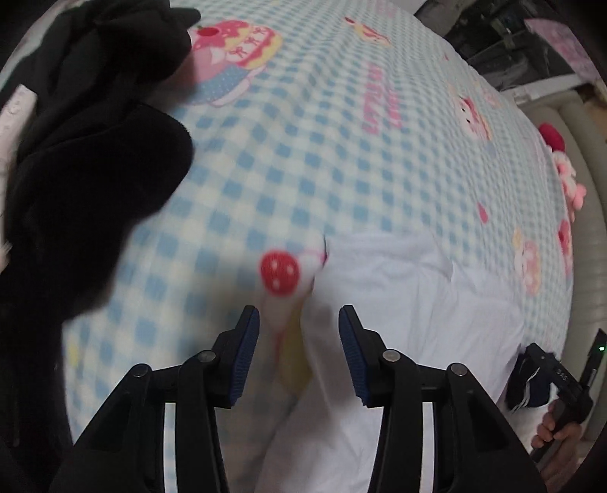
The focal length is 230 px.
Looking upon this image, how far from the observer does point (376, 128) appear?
197mm

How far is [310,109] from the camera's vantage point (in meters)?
0.170

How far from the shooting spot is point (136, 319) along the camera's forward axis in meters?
0.094

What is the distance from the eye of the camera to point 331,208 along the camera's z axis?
0.158 metres

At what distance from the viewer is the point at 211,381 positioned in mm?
63

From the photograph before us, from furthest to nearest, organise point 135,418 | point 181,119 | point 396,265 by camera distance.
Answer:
point 396,265 → point 181,119 → point 135,418

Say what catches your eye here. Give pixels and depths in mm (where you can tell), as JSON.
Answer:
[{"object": "white garment", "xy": [398, 310], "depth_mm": 161}, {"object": "blue-checked bed cover", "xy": [303, 159], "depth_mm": 157}, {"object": "pink plush toy", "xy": [565, 170]}]

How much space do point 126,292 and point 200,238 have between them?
51mm

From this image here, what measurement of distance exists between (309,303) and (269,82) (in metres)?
0.177

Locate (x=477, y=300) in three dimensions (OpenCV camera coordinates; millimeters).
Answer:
(209, 56, 208)

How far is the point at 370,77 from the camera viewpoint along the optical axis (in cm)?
21.8

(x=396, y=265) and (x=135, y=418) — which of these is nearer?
(x=135, y=418)

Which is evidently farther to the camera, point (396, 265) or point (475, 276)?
point (475, 276)

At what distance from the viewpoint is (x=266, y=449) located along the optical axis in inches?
4.22

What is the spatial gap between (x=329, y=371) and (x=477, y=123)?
0.542 m

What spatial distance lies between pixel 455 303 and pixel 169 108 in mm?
299

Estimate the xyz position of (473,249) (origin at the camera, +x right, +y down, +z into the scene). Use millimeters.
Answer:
(209, -4, 220)

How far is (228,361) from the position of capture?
7.1cm
